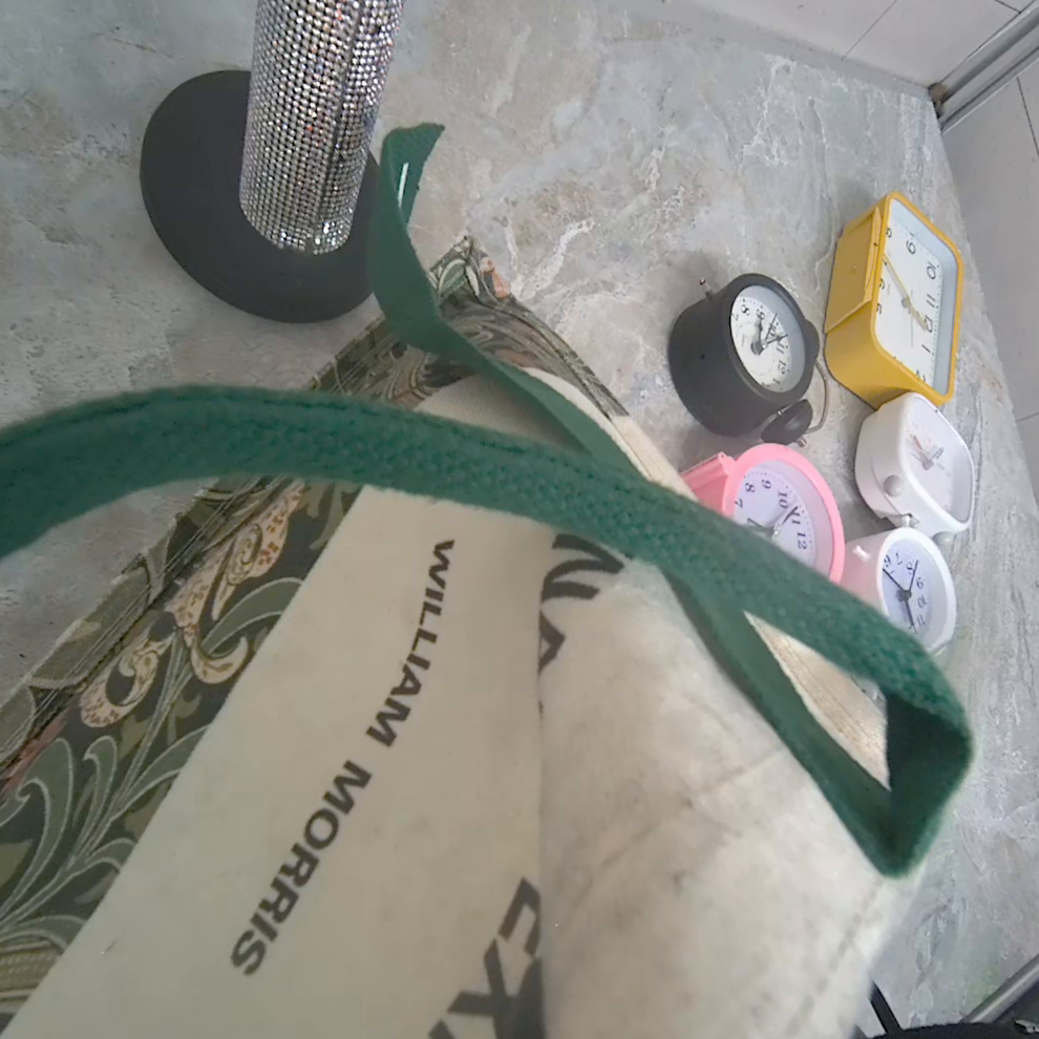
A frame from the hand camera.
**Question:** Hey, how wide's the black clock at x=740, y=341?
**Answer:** 10 cm

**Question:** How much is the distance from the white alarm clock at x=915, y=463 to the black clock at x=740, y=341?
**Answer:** 18 cm

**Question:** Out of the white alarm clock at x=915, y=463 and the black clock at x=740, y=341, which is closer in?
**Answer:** the black clock

